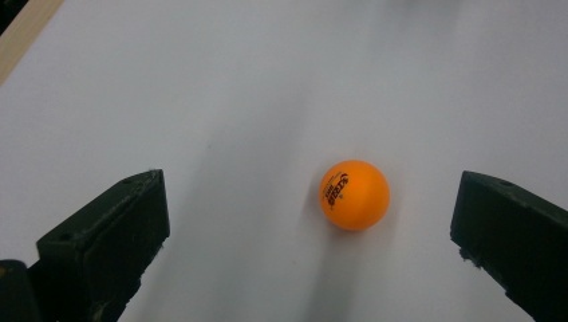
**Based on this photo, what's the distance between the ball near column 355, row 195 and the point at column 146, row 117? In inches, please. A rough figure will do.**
about 8 inches

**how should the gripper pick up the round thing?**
close the jaws gently around its sides, since it's light and could roll away or get crushed.

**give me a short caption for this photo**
a small orange ball on a white surface between a robot's open black jaws.

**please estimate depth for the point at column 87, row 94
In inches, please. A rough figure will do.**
about 11 inches

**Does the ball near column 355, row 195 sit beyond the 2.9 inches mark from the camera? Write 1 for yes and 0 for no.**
1

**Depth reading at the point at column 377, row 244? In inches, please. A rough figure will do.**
about 7 inches

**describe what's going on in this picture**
an orange ball with dark printing on it sits on a plain pale surface, between two dark gripper jaws. there's a strip of light brown along the top left corner, and the ball casts a soft shadow.

